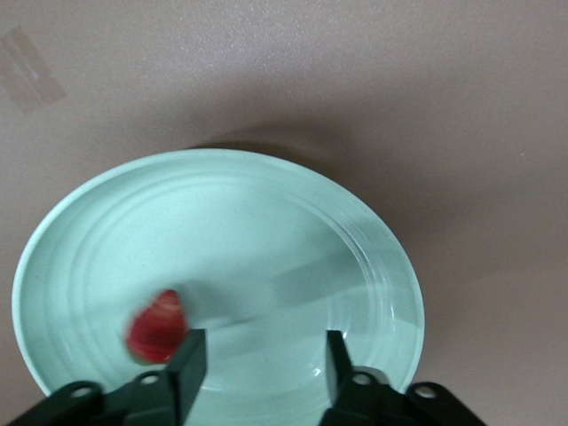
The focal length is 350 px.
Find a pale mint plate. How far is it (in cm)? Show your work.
Position in the image: (275, 257)
Edges: (14, 287), (418, 287)
Span in the image = 418 - 14 = 404 px
Physical span ≈ 18.3 cm
Distance = focal length × physical span / span in the image = 350 × 18.3 / 404 = 15.9 cm
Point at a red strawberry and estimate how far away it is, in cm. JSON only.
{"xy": [158, 328], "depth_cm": 18.4}
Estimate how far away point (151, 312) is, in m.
0.184
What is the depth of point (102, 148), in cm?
15.9
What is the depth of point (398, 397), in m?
0.112
